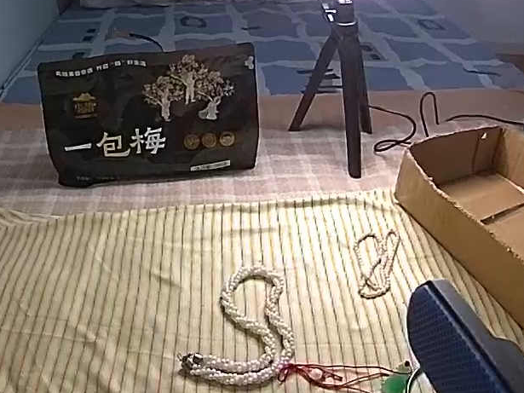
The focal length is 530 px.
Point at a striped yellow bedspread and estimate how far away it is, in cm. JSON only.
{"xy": [54, 274], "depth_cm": 45.5}
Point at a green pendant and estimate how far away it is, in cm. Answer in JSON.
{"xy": [391, 385], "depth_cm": 33.6}
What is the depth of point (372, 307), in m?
0.407
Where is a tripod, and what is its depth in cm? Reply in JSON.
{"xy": [348, 72], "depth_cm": 59.0}
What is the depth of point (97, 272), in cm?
46.2
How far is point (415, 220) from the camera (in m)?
0.504
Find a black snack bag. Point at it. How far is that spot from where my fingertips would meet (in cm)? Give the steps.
Where the fingertips would meet: pixel (183, 267), depth ≈ 13.1 cm
Black snack bag: pixel (153, 119), depth ≈ 57.7 cm
Forward = object depth - fingertip depth = 57.7 - 13.1 = 44.6 cm
Right of the fingertips ≈ -3.3 cm
Down from the fingertips ≈ -4.6 cm
Straight-line distance = √(forward² + right² + down²) = √(44.6² + (-3.3)² + (-4.6)²) = 45.0 cm
